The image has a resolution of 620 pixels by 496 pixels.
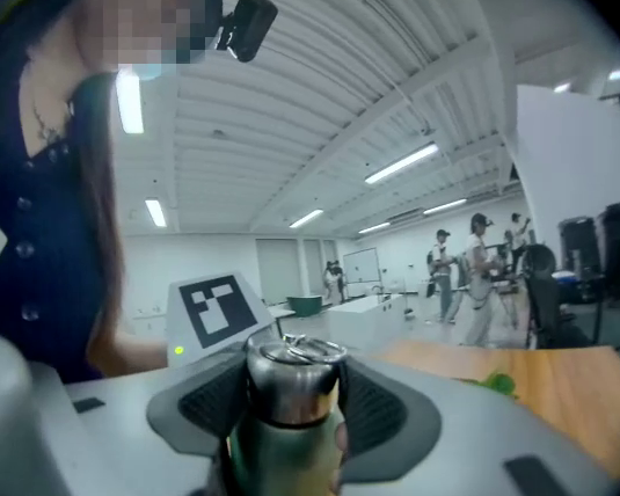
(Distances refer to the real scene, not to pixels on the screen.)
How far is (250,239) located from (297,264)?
1.631 meters

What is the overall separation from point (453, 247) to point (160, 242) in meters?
7.949

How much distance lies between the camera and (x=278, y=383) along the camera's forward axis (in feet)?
0.204

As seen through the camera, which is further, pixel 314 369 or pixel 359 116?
pixel 359 116

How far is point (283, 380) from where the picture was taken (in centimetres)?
6.2

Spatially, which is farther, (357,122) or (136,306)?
(136,306)

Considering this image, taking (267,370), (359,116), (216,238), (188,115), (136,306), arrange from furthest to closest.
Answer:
(216,238) → (136,306) → (359,116) → (188,115) → (267,370)

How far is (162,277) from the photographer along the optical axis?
3273 mm

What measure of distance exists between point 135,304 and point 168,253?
146.3cm

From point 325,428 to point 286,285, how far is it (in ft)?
17.034

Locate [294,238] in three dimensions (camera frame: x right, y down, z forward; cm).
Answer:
(-47.3, -31.6, 552.5)

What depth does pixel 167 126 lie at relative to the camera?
1.195 m

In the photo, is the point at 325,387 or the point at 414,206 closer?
the point at 325,387

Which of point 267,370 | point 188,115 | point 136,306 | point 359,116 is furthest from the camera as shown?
point 136,306

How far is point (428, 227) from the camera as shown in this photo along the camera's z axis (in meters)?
4.917

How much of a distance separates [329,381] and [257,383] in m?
0.034

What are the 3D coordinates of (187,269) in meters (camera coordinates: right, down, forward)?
(-3.001, 0.478, 3.667)

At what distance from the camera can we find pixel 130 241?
2.992 metres

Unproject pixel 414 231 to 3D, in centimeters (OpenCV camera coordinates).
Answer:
(324.7, -56.5, 512.1)

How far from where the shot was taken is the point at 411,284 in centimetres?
499.7

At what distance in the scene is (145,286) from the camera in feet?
9.691

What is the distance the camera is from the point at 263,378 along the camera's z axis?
6.5 centimetres

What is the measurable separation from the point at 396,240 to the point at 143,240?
7121mm
